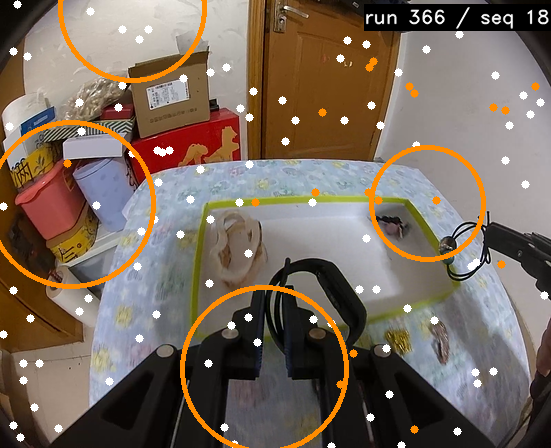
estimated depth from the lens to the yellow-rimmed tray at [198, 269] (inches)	7
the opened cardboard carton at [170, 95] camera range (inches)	19
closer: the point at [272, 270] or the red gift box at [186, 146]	point at [272, 270]
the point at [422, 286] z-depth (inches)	8
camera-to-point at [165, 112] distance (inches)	20
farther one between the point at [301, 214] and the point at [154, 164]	point at [154, 164]
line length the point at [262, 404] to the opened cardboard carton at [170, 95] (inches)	29
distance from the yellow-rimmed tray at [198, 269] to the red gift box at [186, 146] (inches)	23
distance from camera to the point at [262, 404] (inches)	5
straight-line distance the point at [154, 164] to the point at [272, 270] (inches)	24
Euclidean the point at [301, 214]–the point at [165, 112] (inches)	22
